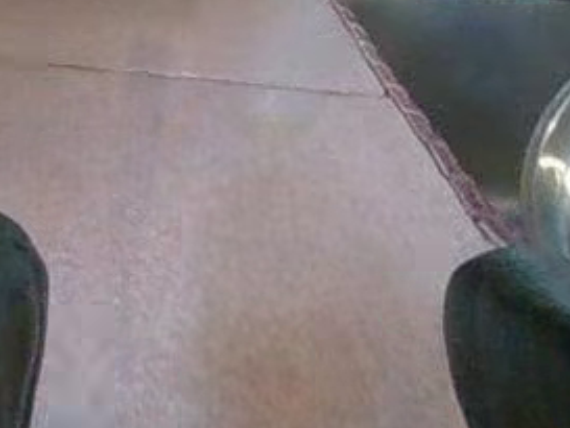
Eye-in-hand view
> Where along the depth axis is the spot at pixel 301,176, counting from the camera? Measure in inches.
8.9 in
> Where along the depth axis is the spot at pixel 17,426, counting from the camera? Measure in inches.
3.4 in
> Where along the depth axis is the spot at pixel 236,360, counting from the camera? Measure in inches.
6.3 in
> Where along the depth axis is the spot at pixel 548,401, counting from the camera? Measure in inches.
3.1 in
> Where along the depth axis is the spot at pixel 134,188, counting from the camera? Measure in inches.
8.0 in
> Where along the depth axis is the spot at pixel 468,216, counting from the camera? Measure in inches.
8.9 in
